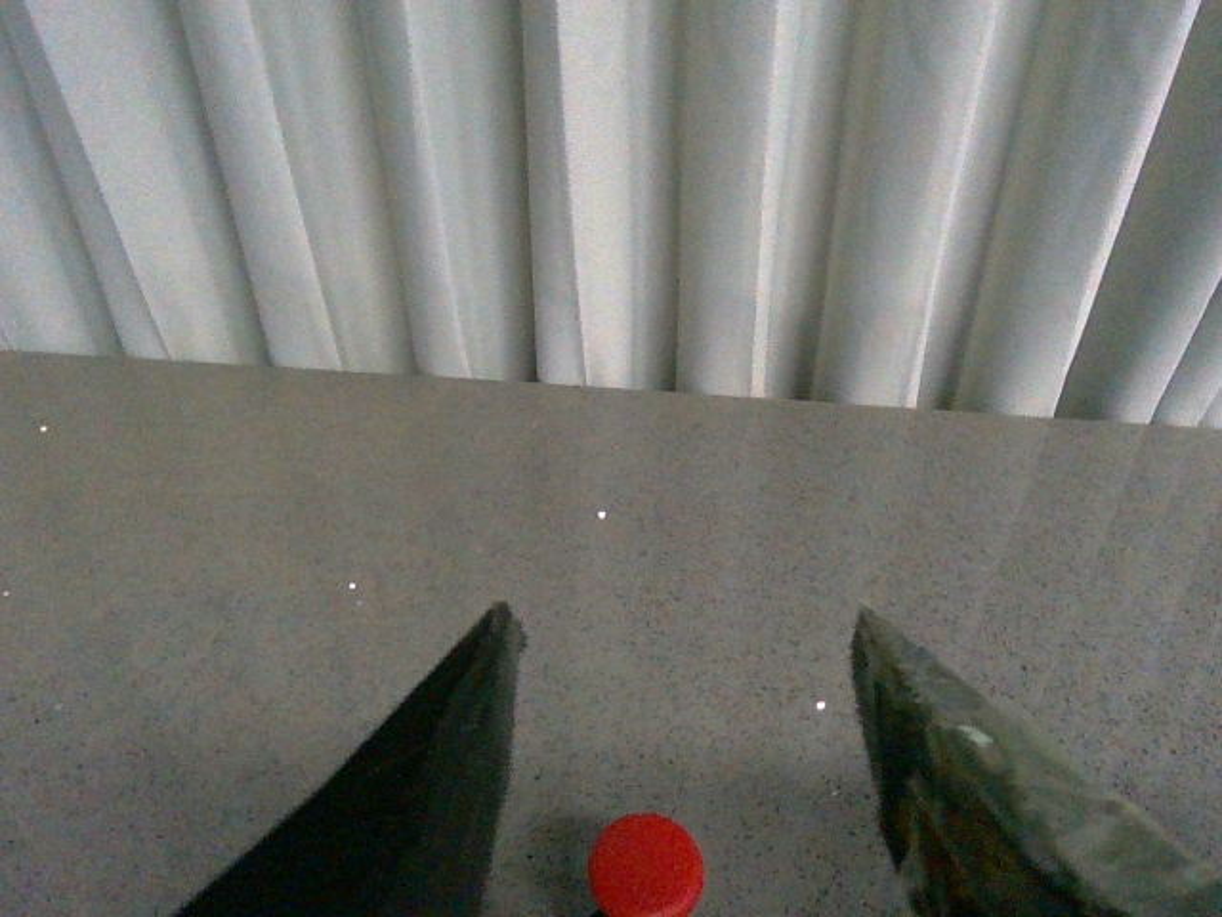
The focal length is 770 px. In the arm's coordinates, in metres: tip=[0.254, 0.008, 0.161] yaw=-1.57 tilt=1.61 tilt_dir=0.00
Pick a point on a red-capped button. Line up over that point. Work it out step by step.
Red-capped button: at (646, 864)
Spot straight below the gripper: below the picture
Error right in the picture ≈ 0.007 m
Error up in the picture ≈ 0.075 m
Picture right, in the arm's axes = (cos(yaw), sin(yaw)) = (cos(-1.57), sin(-1.57)) = (0.001, -1.000)
Picture up, in the arm's axes = (-sin(yaw), cos(yaw)) = (1.000, 0.001)
Move = error right × picture right + error up × picture up = 0.007 × (0.001, -1.000) + 0.075 × (1.000, 0.001) = (0.075, -0.007) m
Target = tip + move = (0.254, 0.008) + (0.075, -0.007) = (0.329, 0.001) m
Length of the move = √(0.075² + (-0.007)²) = 0.075 m
Already lined up (within 0.02 m)? 0.075 ≥ 0.02, so no
